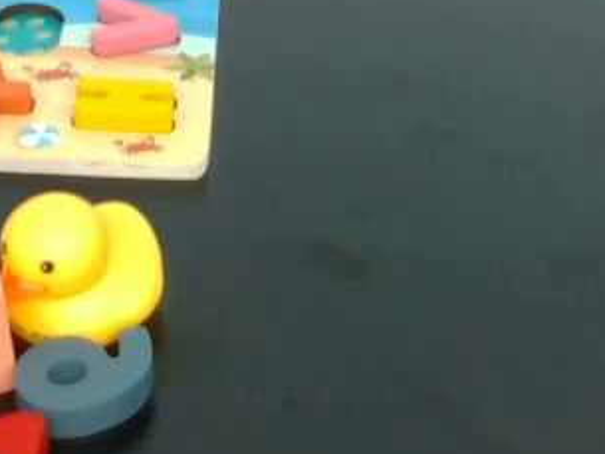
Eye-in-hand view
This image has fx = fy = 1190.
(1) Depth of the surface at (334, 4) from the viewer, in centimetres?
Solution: 44.2 cm
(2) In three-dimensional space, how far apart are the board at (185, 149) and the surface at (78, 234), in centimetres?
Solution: 8.2 cm
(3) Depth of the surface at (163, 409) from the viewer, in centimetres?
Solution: 28.2 cm
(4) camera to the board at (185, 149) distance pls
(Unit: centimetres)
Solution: 35.7 cm
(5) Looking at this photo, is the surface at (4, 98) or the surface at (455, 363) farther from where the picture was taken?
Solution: The surface at (4, 98)
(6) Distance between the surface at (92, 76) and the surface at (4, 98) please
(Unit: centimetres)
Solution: 3.0 cm
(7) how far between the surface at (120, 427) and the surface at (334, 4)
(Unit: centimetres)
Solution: 21.6 cm
